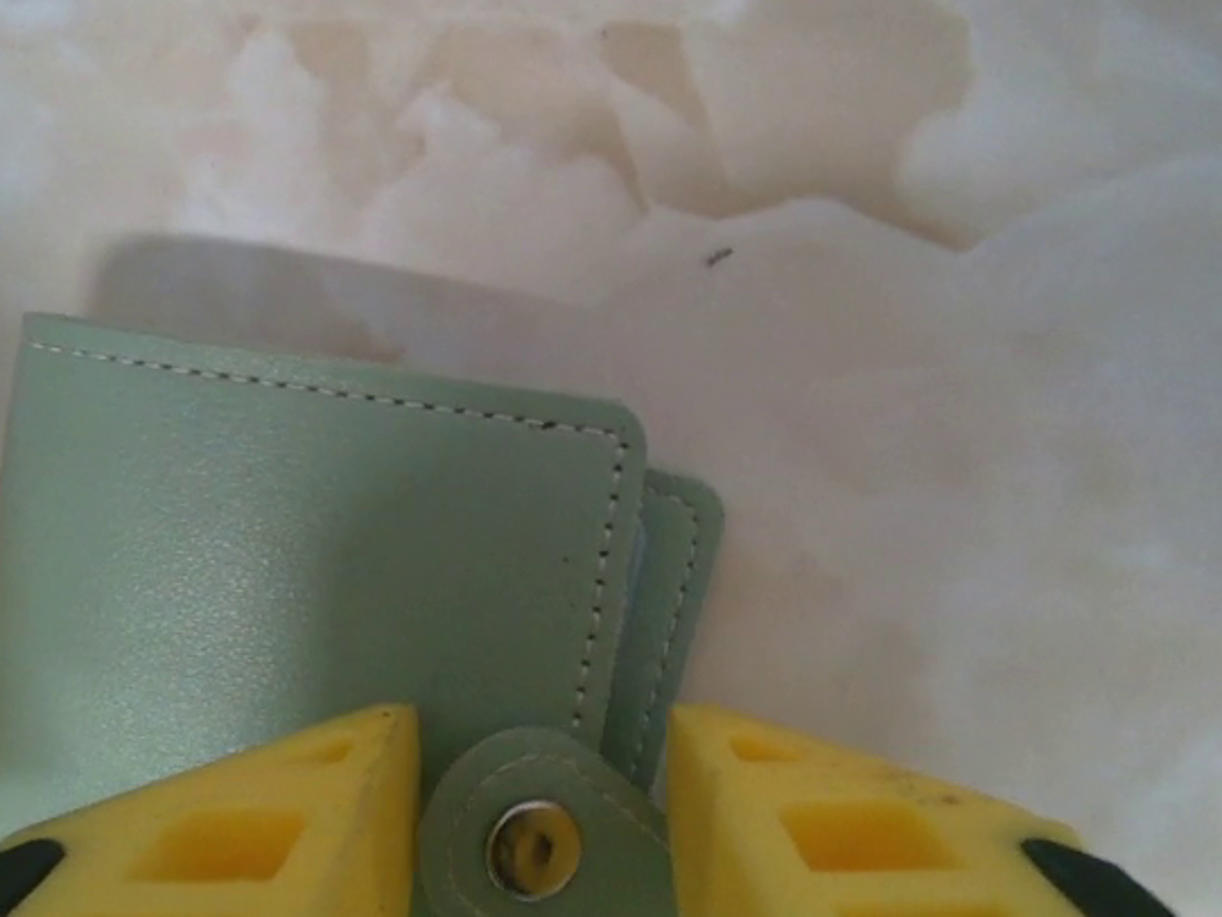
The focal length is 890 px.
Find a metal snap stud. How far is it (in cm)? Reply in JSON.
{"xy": [531, 852], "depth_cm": 9.0}
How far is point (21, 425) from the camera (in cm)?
9.6
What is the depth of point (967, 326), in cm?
9.7
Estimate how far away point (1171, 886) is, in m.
0.100
